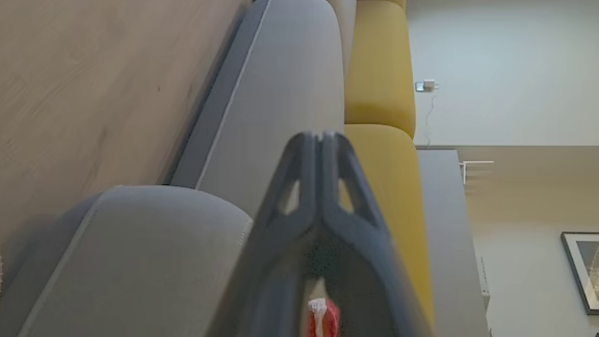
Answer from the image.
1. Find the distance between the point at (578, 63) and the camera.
Roughly 300.8 centimetres.
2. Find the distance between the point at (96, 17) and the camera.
Roughly 87.0 centimetres.
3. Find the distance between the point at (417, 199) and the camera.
Roughly 186.2 centimetres.
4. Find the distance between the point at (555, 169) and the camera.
Roughly 254.9 centimetres.
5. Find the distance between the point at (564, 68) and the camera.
Roughly 297.7 centimetres.
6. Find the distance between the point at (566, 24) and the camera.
Roughly 342.4 centimetres.
